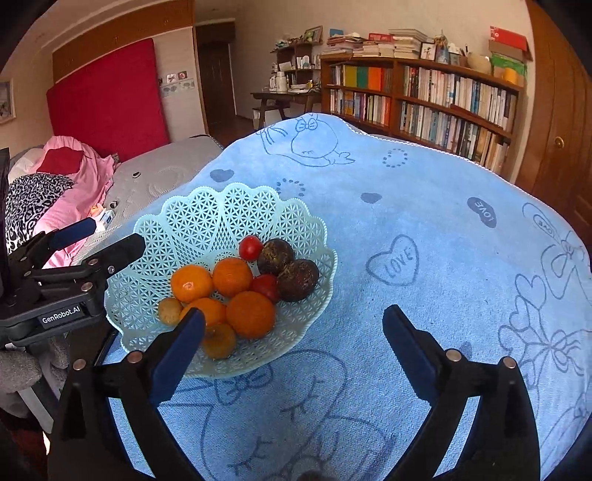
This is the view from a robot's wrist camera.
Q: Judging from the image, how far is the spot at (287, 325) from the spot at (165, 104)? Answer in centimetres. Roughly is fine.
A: I'd say 373 cm.
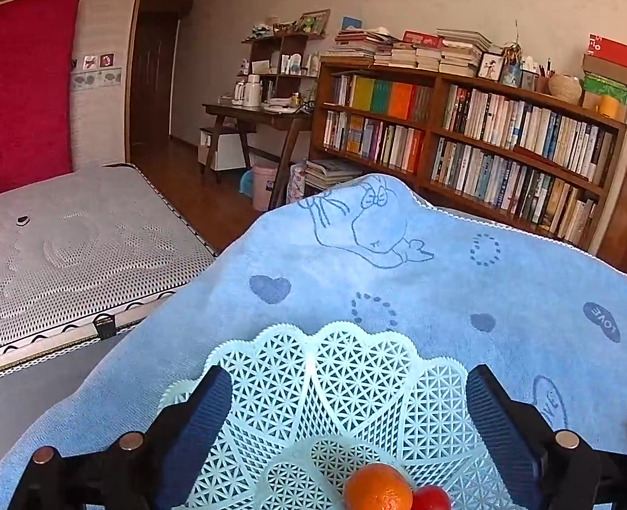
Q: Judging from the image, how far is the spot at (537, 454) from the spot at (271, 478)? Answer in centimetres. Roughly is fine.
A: I'd say 17 cm.
